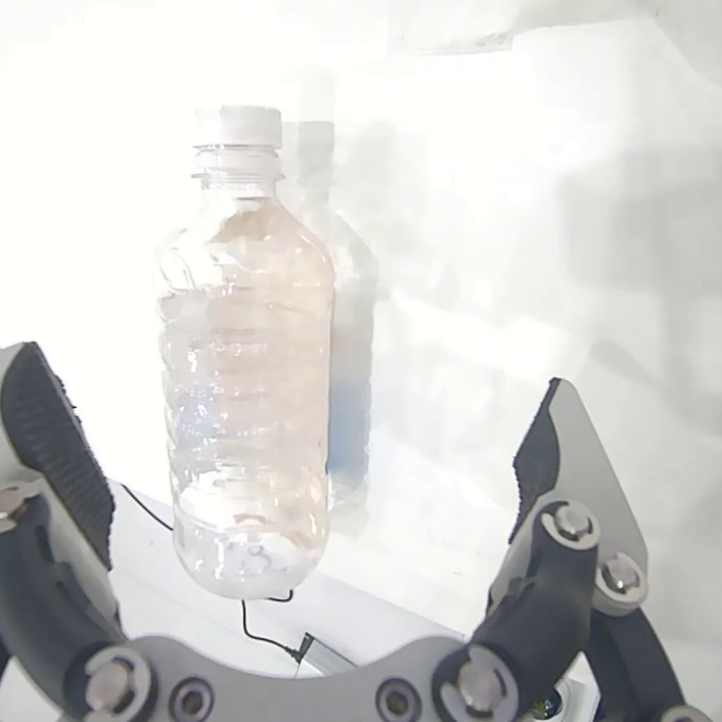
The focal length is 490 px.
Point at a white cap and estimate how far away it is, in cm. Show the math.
Position in the image: (225, 127)
Opposite edges: (199, 125), (280, 128)
Apparent size = sqrt((280 - 199)**2 + (128 - 125)**2) = 81 px
Physical size ~ 2.5 cm
Distance from the camera = focal length * physical size / apparent size = 490 * 2.5 / 81 = 15.1 cm
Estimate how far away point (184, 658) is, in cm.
6.2
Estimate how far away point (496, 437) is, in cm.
18.1
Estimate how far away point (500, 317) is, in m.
0.17
